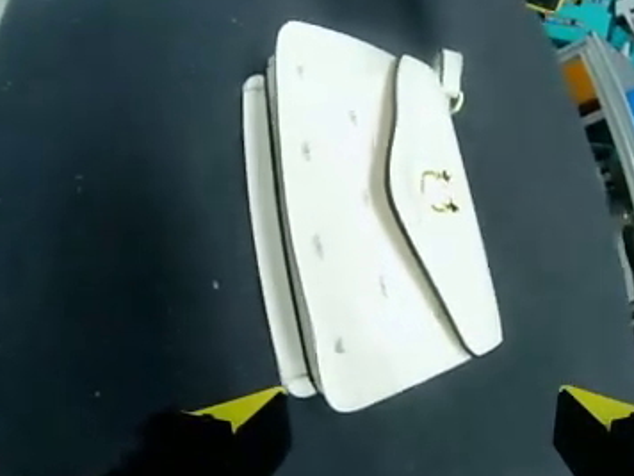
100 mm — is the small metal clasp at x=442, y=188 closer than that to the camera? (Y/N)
N
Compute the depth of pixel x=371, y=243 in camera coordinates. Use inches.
7.1 in
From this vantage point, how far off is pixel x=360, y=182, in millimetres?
184 mm
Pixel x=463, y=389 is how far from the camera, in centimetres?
24.9 cm
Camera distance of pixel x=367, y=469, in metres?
0.204 m
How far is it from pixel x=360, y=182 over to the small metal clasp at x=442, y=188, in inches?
2.2 in
